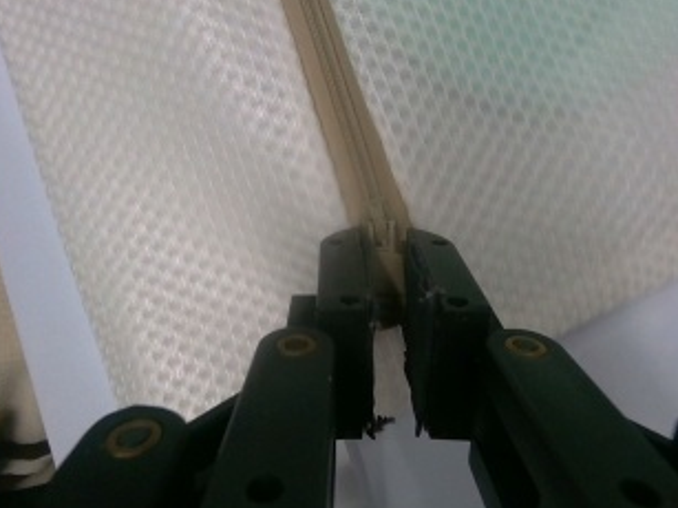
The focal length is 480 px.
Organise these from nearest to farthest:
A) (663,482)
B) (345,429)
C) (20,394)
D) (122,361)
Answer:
(663,482) < (345,429) < (122,361) < (20,394)

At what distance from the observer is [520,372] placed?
65 mm

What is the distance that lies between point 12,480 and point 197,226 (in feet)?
0.496

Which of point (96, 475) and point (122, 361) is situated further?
point (122, 361)

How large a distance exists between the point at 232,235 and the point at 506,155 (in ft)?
0.255

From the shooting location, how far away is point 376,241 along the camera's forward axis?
102mm

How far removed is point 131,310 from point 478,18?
0.125 m

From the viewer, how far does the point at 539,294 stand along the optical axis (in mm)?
121

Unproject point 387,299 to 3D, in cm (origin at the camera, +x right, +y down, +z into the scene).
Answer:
(1.0, 1.0, 10.2)

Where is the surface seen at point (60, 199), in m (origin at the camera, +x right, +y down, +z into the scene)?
(-0.078, -0.015, 0.132)

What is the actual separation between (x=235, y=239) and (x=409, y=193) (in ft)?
0.155

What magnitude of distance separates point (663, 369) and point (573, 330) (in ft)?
0.092

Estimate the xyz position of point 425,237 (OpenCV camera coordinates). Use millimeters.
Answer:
(17, -3, 97)

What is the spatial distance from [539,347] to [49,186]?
5.15 inches

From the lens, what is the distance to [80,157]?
0.435ft

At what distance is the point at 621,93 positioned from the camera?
0.134 m

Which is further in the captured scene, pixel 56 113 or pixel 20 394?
pixel 20 394

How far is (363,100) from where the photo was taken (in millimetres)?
131

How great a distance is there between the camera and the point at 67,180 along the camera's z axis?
0.434ft

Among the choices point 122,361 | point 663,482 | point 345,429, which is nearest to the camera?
point 663,482

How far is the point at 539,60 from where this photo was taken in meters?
0.134

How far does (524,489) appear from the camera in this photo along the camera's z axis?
0.061 meters

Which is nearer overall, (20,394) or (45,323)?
(45,323)
